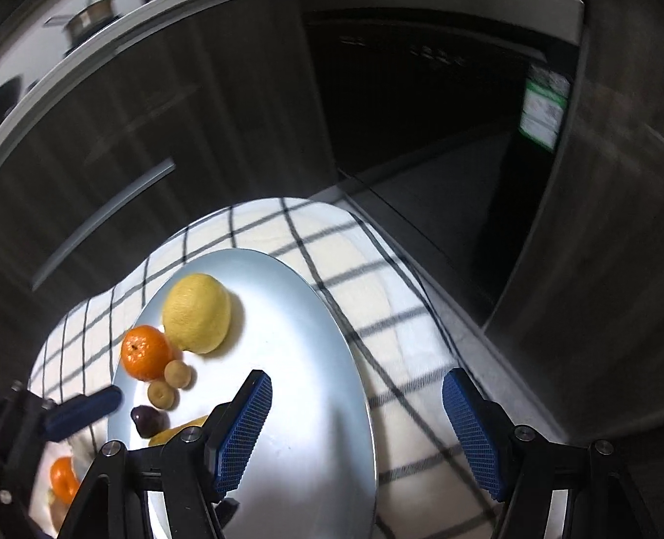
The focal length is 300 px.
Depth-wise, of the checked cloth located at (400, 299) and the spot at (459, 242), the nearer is the checked cloth located at (400, 299).
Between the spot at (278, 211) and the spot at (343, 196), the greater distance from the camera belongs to the spot at (343, 196).
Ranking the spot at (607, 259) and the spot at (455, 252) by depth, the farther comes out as the spot at (455, 252).
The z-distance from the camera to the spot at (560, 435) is 42 cm.
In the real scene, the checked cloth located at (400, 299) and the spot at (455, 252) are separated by 37 cm, point to point.
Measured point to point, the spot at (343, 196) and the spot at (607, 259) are 79 cm apart.
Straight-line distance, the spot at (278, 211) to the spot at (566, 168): 31 cm.
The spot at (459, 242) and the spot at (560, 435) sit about 47 cm from each other.
